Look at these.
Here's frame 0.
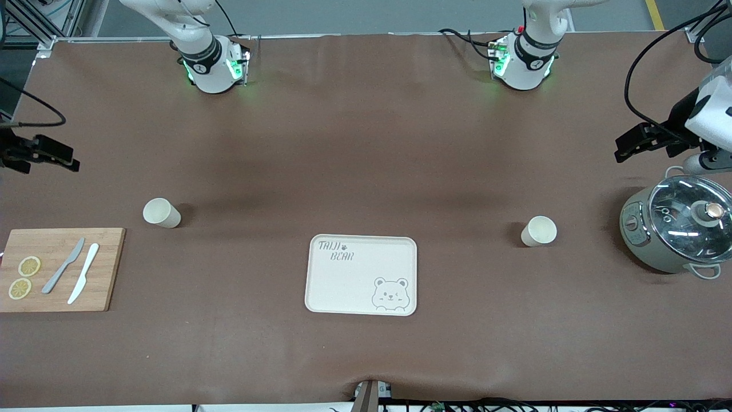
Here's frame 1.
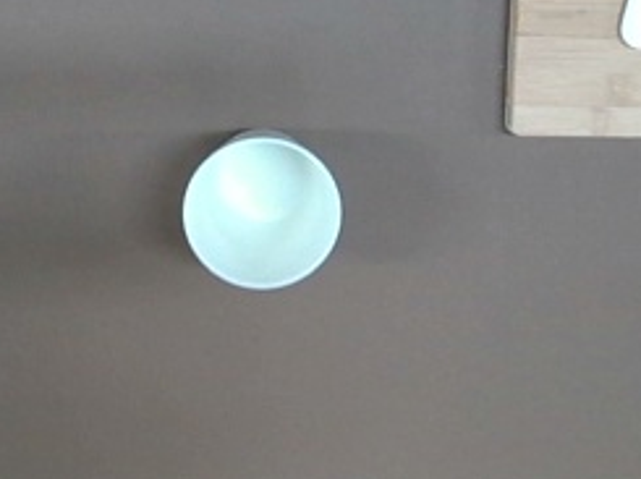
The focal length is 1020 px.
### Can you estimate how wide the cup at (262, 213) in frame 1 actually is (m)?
0.081 m.

